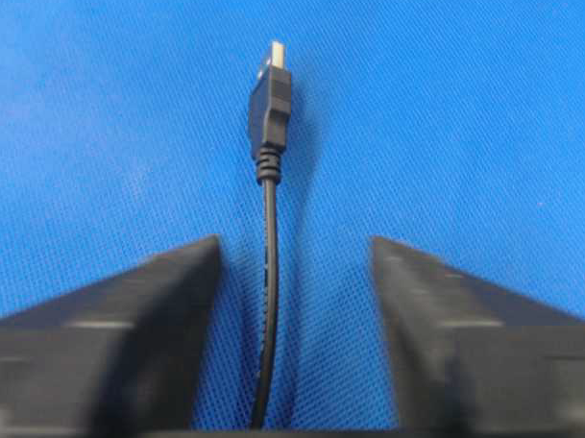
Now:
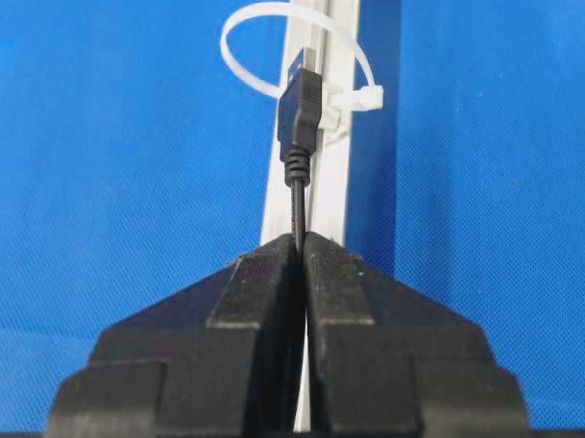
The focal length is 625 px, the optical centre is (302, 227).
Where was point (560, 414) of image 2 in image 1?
out of view
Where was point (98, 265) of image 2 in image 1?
out of view
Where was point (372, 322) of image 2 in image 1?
on the gripper
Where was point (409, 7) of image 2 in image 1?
out of view
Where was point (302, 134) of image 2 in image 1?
moved
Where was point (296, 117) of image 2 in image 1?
moved
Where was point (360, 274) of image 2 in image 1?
on the gripper
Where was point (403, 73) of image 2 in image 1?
out of view
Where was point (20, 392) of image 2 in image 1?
out of view
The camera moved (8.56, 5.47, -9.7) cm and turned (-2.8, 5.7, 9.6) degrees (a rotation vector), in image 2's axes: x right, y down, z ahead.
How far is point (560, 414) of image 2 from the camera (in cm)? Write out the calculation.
Match in image 1: out of view, so can't triangulate
Estimated depth ≈ 21.9 cm
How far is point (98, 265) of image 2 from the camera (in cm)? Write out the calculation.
Match in image 1: out of view, so can't triangulate
Estimated depth ≈ 23.4 cm
